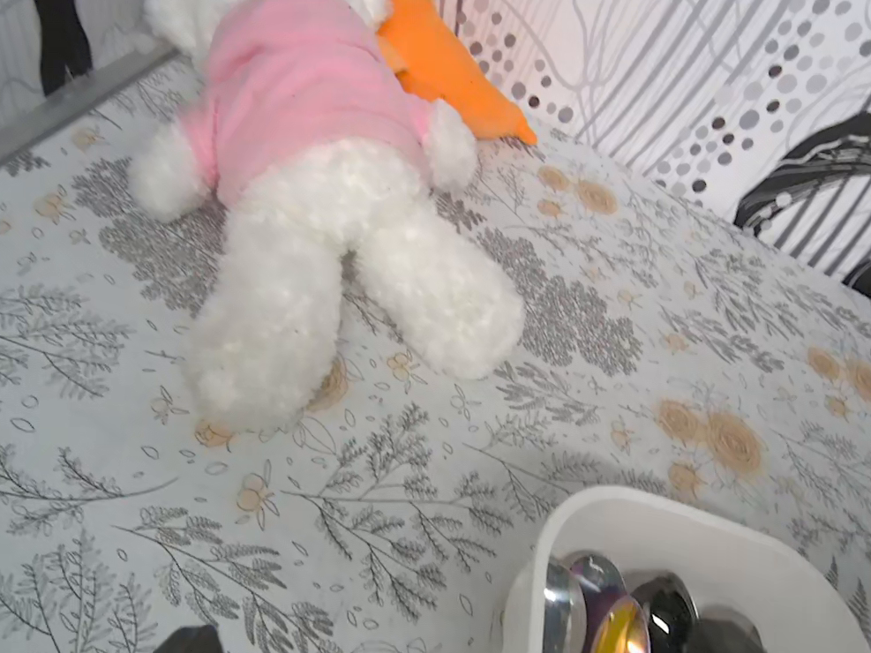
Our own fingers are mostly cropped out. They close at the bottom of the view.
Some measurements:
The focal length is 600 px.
The lateral shift required before the jaws line up with the spoon near column 561, row 599 is 2.1 in right.
The spoon near column 561, row 599 lies at roughly 10.7 in from the camera.
